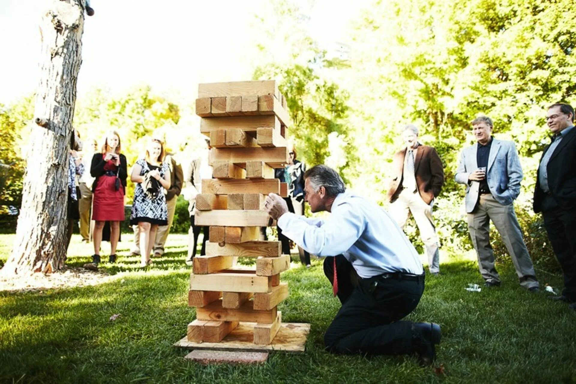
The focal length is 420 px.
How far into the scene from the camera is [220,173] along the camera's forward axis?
3.21 meters

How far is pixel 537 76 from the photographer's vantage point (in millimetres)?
9336

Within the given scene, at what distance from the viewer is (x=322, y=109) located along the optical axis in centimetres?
2300

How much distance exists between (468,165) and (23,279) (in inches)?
235

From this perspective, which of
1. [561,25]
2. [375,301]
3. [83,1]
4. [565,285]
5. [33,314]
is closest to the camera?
[375,301]

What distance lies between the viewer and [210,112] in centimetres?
320

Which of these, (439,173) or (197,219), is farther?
(439,173)

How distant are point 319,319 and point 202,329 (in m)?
1.26

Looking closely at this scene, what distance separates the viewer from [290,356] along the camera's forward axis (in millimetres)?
2975

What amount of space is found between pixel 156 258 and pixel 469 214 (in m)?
5.35

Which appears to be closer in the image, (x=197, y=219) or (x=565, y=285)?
(x=197, y=219)

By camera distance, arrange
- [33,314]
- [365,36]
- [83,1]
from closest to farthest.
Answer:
[33,314] < [83,1] < [365,36]

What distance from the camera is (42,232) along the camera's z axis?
5.61 meters

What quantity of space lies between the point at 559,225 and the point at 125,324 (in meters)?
4.86

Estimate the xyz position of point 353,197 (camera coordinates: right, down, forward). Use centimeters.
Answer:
(48, 4, 306)

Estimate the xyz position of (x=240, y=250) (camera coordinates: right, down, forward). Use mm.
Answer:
(-364, 450, 3223)

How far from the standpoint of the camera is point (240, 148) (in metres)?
3.31

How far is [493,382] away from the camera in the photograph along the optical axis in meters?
2.50

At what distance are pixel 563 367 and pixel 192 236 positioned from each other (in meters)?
5.77

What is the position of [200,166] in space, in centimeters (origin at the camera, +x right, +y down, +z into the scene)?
(-150, -44, 722)

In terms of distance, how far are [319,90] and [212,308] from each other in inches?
796

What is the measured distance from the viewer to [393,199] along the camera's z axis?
6.57 m
